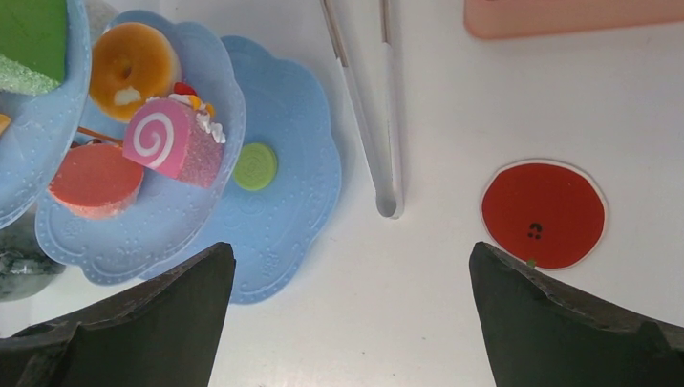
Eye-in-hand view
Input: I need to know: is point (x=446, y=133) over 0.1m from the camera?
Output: yes
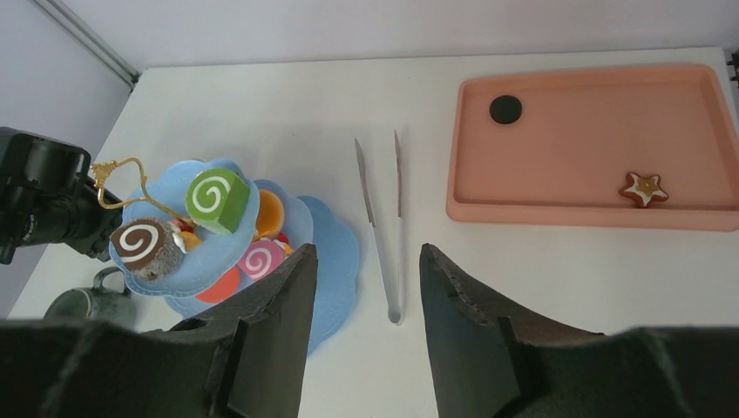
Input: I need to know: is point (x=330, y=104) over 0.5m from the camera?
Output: yes
